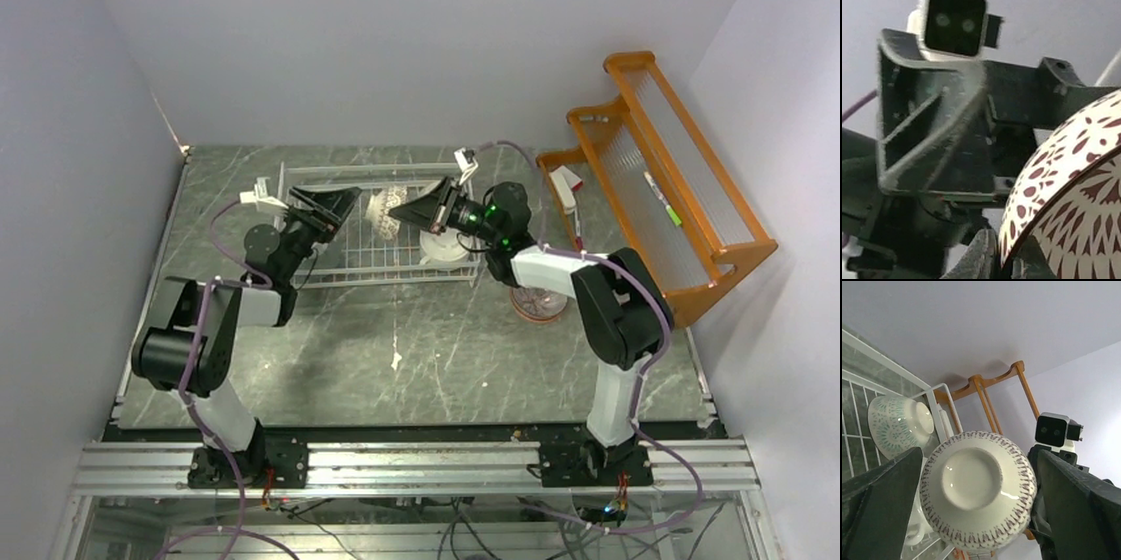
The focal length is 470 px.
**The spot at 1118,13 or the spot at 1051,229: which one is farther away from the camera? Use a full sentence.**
Checking the spot at 1118,13 against the spot at 1051,229, the farther from the camera turns out to be the spot at 1118,13.

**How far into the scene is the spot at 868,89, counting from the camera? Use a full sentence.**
Judging by eye, the spot at 868,89 is 67.1 cm from the camera.

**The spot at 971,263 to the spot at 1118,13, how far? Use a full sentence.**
The actual distance between the spot at 971,263 and the spot at 1118,13 is close to 60.6 cm.

